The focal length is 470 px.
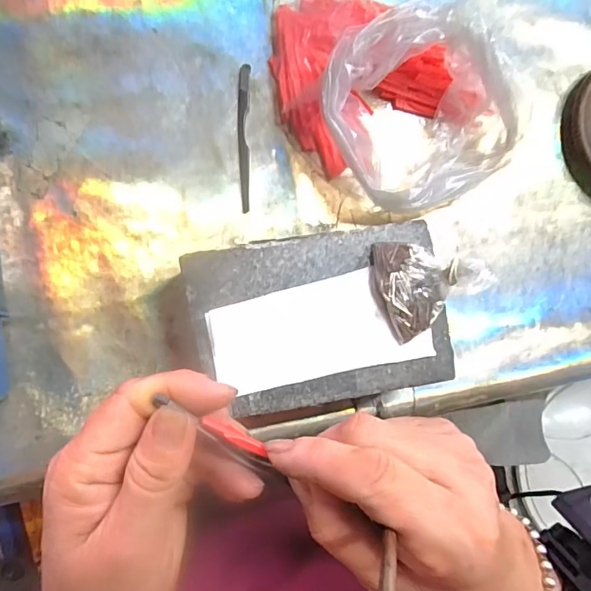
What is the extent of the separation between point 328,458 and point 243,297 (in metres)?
0.117

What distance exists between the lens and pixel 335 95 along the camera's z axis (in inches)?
11.54

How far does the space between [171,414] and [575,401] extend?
3.296 feet

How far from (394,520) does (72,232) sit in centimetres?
26.4

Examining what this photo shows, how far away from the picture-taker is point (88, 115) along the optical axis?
31.5 centimetres

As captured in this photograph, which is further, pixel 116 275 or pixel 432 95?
pixel 432 95

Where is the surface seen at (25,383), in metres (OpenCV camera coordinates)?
(-0.177, 0.058, 0.296)

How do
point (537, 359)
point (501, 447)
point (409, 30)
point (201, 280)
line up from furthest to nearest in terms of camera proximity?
point (501, 447), point (537, 359), point (409, 30), point (201, 280)

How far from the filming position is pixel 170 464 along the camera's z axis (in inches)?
7.02

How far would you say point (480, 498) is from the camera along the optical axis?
174 millimetres

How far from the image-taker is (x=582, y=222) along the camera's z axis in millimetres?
374

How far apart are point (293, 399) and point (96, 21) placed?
11.24 inches

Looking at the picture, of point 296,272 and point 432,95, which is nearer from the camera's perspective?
point 296,272

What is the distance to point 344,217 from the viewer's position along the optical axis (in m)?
0.343

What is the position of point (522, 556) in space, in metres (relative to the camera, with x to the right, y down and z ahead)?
(0.109, 0.126, 0.226)

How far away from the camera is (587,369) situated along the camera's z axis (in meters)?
0.370

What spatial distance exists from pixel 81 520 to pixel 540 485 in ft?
3.180

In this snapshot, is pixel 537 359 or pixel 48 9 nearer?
pixel 48 9

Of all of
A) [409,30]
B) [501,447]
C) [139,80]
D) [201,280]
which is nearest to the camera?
[201,280]

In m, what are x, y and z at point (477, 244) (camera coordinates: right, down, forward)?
(0.135, -0.038, 0.355)

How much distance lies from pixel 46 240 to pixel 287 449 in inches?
8.88

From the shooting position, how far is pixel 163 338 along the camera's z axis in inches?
12.33

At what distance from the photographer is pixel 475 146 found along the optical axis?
36.5 centimetres
